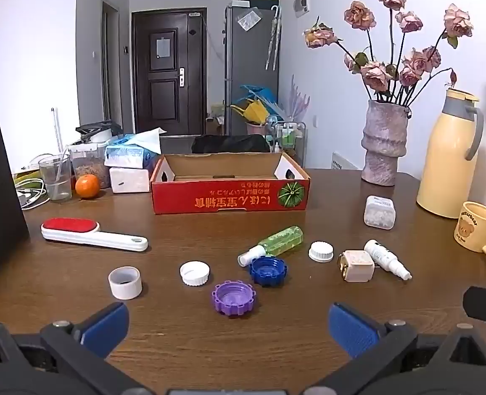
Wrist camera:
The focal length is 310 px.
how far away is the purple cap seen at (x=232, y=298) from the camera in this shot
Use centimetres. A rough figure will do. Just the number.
39
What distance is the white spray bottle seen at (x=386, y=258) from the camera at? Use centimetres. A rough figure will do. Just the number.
47
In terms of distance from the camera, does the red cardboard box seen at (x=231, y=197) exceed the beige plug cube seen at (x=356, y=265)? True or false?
True
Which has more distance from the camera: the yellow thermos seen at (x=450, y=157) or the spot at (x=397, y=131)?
spot at (x=397, y=131)
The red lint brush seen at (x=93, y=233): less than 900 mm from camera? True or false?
True
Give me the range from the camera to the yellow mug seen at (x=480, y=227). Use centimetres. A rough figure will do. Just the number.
51
